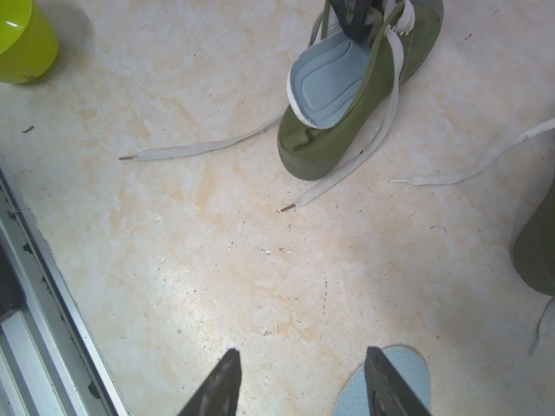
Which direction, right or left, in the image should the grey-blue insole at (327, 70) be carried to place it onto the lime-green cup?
Left.
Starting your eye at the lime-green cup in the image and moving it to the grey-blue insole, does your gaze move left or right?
Right.
